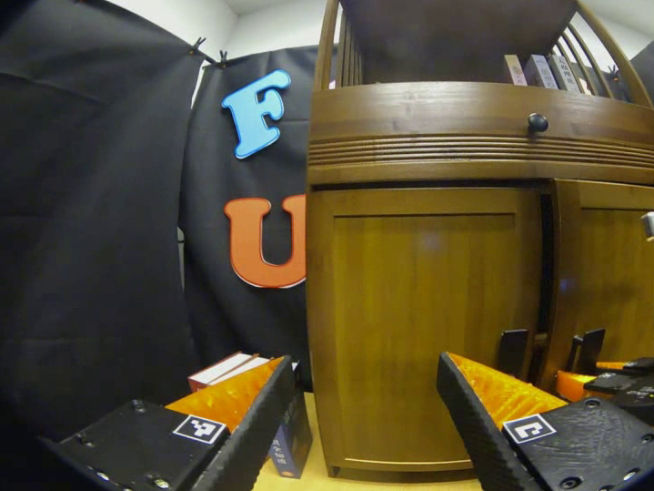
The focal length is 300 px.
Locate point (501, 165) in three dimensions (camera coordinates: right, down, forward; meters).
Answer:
(0.186, -0.098, 0.262)

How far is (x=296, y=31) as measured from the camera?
1.011 m

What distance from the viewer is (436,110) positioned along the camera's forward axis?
284 mm

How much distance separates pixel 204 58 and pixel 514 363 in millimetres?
1331

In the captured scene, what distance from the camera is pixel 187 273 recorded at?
862 mm

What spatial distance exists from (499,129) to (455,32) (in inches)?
20.64

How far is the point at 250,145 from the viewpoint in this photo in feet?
2.840

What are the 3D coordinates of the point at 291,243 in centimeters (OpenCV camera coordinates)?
(-10.1, -0.5, 81.7)

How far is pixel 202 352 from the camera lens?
852mm

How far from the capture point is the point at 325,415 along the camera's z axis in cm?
33.6

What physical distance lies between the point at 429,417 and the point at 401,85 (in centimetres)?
48.3

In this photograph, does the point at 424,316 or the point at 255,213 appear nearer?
the point at 424,316

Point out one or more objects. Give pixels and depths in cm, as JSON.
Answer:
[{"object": "round knob", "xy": [538, 122], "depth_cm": 23.9}, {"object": "brown wooden shoe cabinet", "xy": [431, 155], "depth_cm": 28.4}]

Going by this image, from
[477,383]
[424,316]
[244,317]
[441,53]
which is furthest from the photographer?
[244,317]

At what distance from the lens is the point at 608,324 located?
0.216 m

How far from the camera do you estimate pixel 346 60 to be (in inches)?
19.31

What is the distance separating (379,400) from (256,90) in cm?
105.8

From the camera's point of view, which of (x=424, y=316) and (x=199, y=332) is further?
(x=199, y=332)
